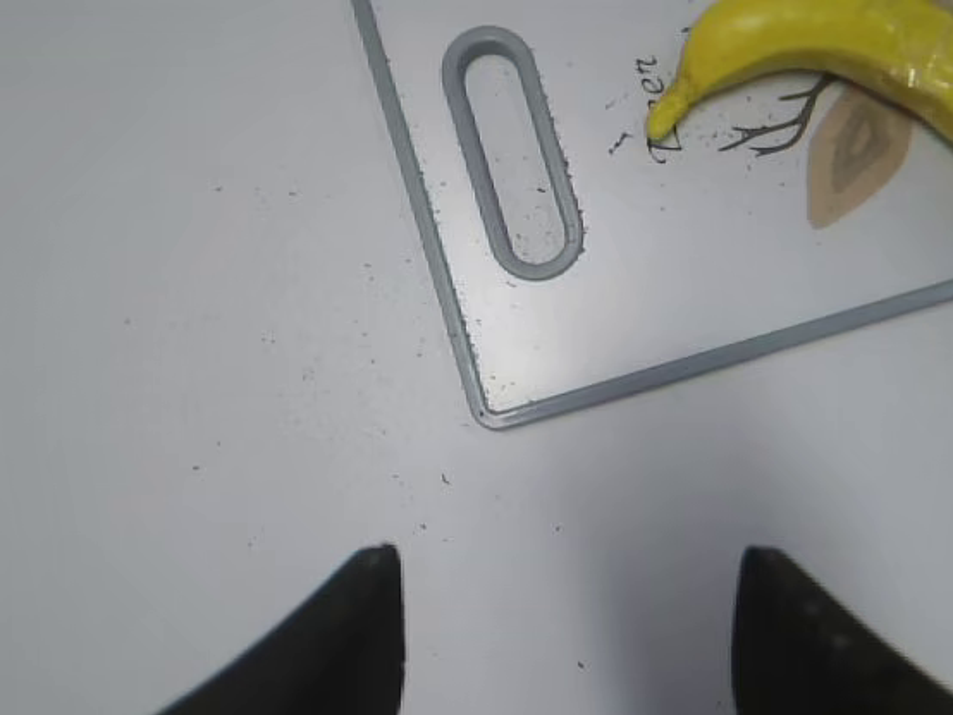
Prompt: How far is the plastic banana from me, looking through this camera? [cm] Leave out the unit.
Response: 31.7

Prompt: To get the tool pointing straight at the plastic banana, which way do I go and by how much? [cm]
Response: right 13.2, up 7.7

